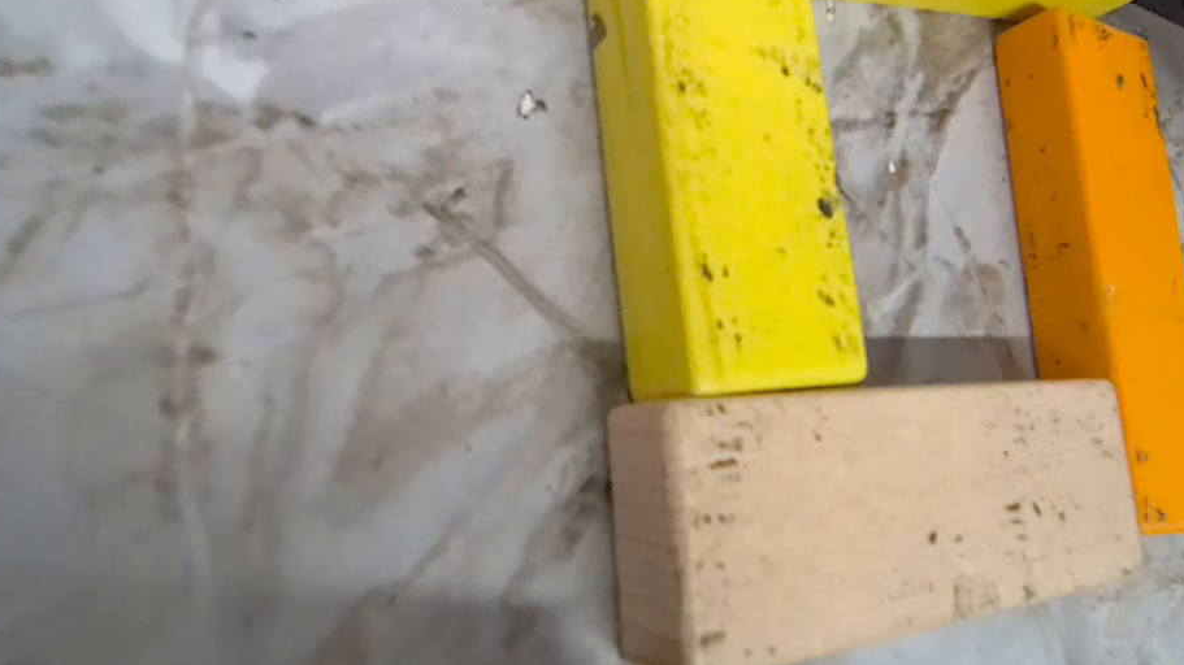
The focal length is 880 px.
**Question:** Give me the range from the camera to the pale wood block located at x=824, y=521. Use centimetres.
**Answer:** About 10.6 centimetres.

**Question:** Give me the range from the camera to the scuffed yellow plank located at x=720, y=164. Use centimetres.
**Answer:** About 10.9 centimetres.

**Question:** Give me the range from the camera to the orange plank located at x=1093, y=186. Use centimetres.
**Answer:** About 15.2 centimetres.

**Question:** Planning a pinch grasp on the orange plank located at x=1093, y=186: how wide is it in centimetres?
**Answer:** About 3.0 centimetres.

